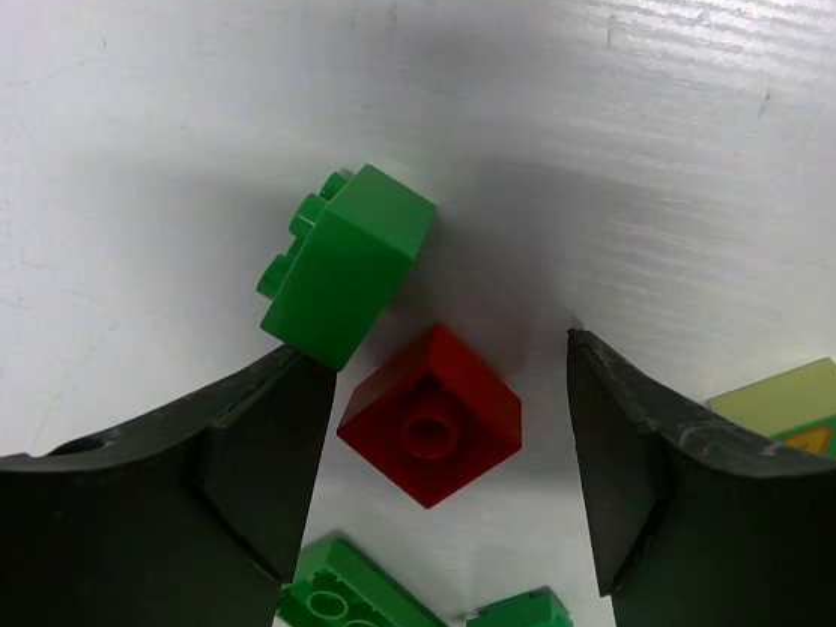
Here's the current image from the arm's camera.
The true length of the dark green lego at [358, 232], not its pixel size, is 42 mm.
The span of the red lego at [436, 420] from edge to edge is 37 mm.
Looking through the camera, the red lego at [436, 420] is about 136 mm away.
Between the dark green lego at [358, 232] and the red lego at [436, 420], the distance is 51 mm.
